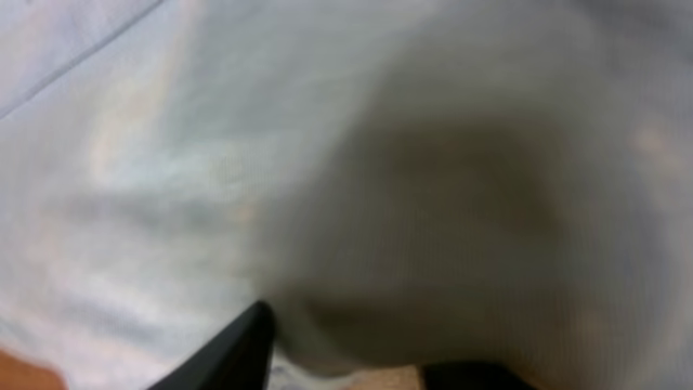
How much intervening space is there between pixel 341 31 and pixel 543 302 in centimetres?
8.5

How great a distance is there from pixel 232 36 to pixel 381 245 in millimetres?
73

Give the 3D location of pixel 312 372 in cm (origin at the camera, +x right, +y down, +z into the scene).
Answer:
(-0.9, 5.4, 10.5)

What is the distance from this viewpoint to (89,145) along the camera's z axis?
4.62 inches

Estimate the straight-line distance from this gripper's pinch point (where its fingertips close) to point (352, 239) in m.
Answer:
0.022

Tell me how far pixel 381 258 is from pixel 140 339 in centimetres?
9.0

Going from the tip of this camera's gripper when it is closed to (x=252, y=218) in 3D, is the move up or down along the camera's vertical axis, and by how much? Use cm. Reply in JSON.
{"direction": "up", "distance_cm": 2.8}

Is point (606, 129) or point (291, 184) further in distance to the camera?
point (291, 184)

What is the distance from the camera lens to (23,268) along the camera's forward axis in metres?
0.127

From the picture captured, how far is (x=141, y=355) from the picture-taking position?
120 mm

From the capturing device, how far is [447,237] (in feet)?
0.294

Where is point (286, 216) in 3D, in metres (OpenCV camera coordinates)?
(-0.016, 0.007, 0.101)

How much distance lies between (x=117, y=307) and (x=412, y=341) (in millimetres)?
99

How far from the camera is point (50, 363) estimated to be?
0.130m

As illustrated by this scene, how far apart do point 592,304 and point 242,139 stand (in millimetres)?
101

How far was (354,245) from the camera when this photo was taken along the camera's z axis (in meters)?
0.096

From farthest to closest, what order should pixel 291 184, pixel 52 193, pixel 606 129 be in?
pixel 52 193
pixel 291 184
pixel 606 129

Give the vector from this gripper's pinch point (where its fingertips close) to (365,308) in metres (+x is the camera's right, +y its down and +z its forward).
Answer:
(0.006, -0.003, 0.001)

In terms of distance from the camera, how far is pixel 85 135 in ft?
0.386

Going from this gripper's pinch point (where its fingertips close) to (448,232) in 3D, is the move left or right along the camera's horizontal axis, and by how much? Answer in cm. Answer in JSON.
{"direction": "right", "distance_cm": 2.7}

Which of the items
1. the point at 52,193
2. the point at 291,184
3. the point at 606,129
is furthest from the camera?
the point at 52,193

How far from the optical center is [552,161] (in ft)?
0.272

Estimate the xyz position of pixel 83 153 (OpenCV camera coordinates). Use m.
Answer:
(-0.088, -0.014, 0.118)

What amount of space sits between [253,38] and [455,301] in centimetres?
9.0

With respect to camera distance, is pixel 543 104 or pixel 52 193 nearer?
pixel 543 104

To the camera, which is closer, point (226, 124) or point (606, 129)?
point (606, 129)

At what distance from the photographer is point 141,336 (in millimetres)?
119
